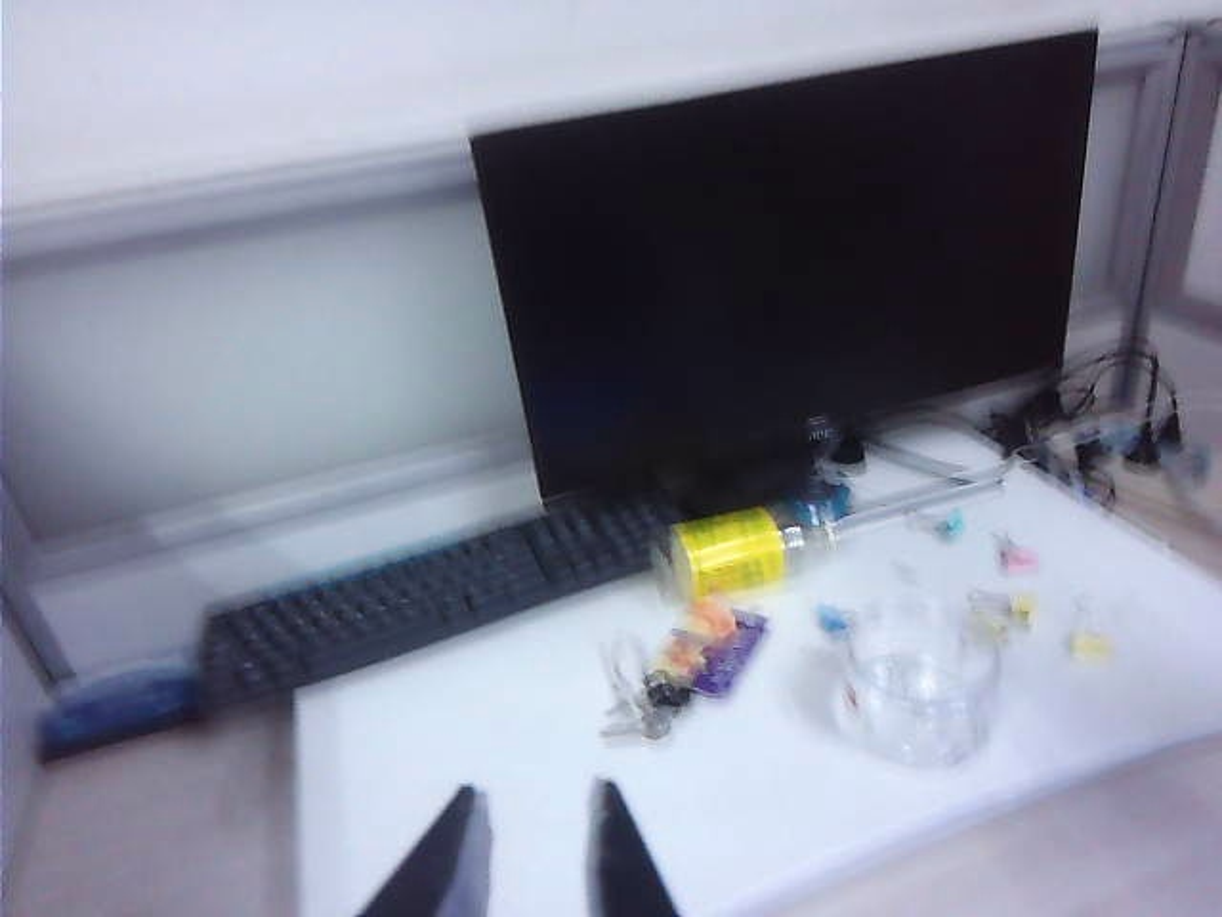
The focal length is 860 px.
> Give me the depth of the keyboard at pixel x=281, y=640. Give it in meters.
That's 0.737 meters.
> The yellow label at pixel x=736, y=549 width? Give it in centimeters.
Somewhere near 8.3 centimeters.
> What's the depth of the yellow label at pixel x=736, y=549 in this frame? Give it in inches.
It's roughly 28.9 inches from the lens.
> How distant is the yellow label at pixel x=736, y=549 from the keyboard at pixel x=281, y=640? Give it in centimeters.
I'd say 39.3 centimeters.
